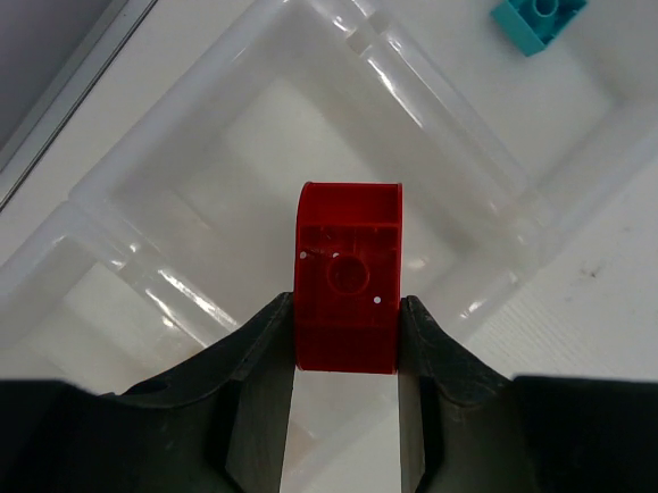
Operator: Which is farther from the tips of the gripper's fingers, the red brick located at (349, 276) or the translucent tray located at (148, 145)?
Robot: The translucent tray.
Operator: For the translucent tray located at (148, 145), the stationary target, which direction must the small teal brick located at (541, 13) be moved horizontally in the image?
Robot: Left.
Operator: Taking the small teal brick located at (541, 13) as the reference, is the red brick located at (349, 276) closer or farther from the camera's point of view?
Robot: Closer.
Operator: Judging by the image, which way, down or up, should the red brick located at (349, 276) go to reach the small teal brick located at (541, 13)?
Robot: Up.
